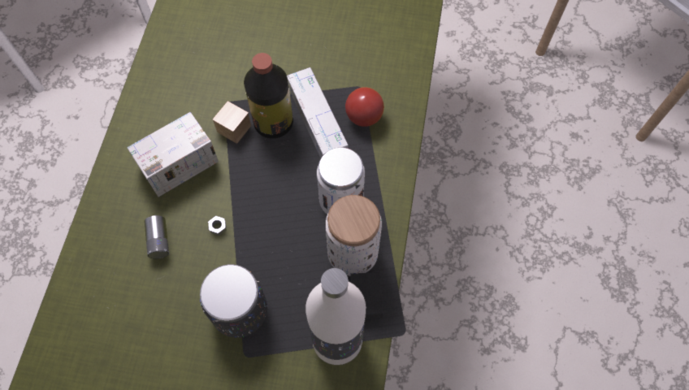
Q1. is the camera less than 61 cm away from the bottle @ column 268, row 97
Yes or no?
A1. no

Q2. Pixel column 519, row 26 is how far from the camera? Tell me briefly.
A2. It's roughly 200.5 cm from the lens.

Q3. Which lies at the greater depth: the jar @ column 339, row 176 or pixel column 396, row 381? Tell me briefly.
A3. That's pixel column 396, row 381.

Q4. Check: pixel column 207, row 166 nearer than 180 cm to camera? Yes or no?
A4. yes

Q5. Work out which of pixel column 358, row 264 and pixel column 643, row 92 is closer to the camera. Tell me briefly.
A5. Closer: pixel column 358, row 264

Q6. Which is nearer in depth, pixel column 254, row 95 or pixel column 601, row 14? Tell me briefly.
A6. Pixel column 254, row 95 is nearer the lens.

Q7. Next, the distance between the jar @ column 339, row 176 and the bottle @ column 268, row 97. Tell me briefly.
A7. 17.6 cm

